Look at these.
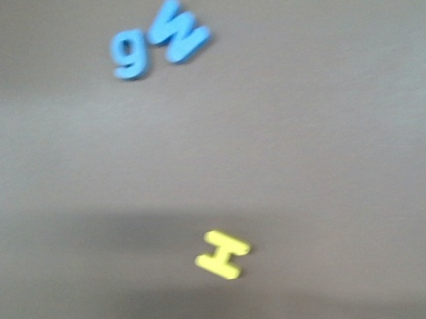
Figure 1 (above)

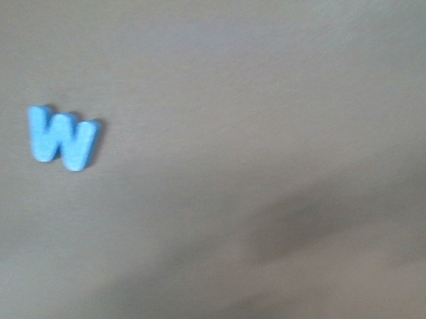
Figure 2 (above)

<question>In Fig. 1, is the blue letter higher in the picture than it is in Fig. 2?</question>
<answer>Yes.</answer>
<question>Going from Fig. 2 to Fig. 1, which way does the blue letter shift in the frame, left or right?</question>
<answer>Right.</answer>
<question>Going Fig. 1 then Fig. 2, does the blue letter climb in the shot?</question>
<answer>No.</answer>
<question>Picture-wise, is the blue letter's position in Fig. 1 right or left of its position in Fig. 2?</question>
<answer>Right.</answer>
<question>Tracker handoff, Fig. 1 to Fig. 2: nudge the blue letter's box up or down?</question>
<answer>Down.</answer>
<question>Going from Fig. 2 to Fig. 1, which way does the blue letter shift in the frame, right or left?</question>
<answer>Right.</answer>
